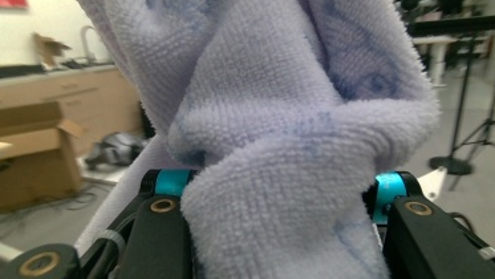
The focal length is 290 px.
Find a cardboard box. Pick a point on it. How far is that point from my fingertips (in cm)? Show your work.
Where the fingertips would meet: at (268, 165), depth: about 11.4 cm
Cardboard box: at (33, 177), depth: about 196.6 cm
Ahead = object depth - fingertip depth = 196.6 - 11.4 = 185.2 cm
Right of the fingertips: about -145.8 cm
Down from the fingertips: about 20.8 cm
Straight-line distance = sqrt(ahead^2 + right^2 + down^2) = sqrt(185.2^2 + (-145.8)^2 + 20.8^2) = 236.6 cm
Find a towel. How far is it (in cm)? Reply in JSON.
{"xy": [274, 69], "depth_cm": 6.9}
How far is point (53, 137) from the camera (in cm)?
190.5
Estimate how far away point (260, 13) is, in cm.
7.1
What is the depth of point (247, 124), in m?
0.067
